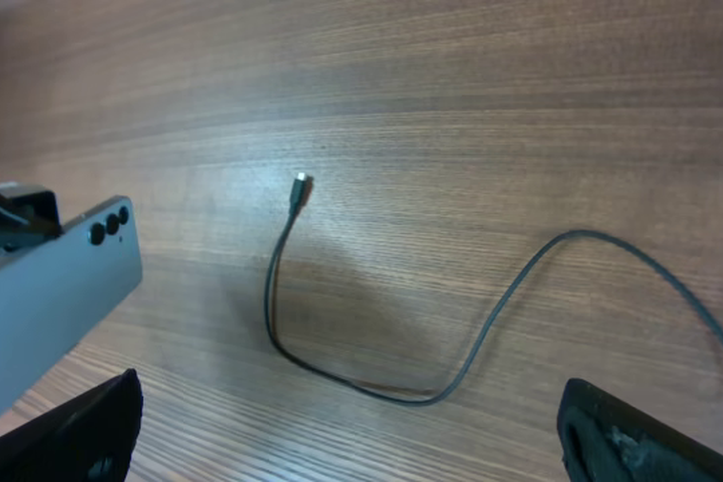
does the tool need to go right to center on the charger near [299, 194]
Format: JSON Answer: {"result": false}
